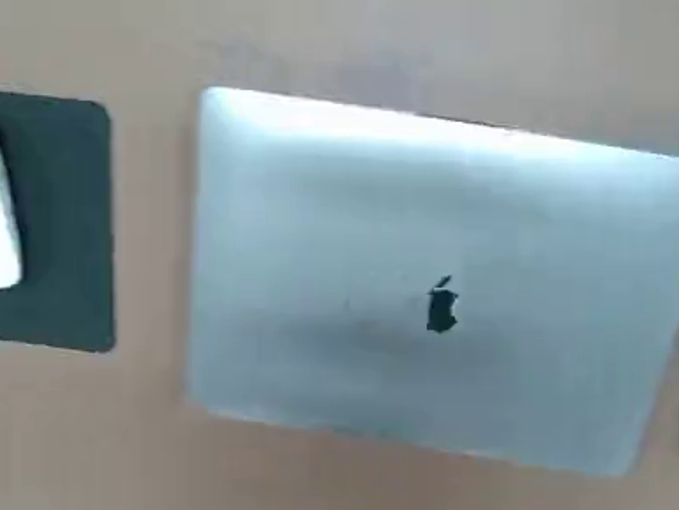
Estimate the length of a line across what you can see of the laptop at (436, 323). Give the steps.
Physical size ~ 21.1 cm
Endpoints: (417, 443), (468, 124)
Apparent size = sqrt((468 - 417)**2 + (443 - 124)**2) = 323 px
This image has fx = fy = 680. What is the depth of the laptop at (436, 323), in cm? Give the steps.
Distance = focal length * physical size / apparent size = 680 * 21.1 / 323 = 44.4 cm
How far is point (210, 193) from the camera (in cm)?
41.7
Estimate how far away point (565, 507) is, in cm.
49.2
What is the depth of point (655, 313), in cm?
42.3
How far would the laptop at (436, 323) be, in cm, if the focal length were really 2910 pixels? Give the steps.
Distance = focal length * physical size / apparent size = 2910 * 21.1 / 323 = 190.1 cm
